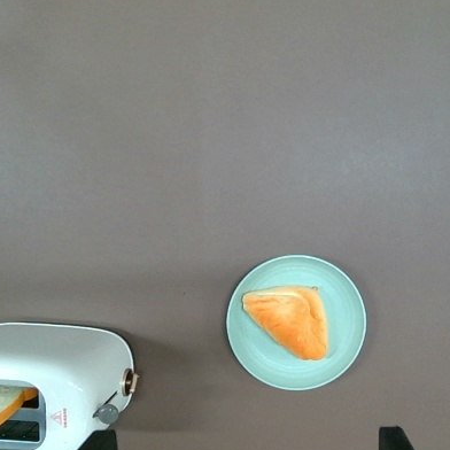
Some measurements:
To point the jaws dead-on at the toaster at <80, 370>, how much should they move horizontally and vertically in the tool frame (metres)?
Go 0.231 metres left and 0.110 metres down.
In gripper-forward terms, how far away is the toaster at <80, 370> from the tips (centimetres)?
The toaster at <80, 370>: 36.0 centimetres.
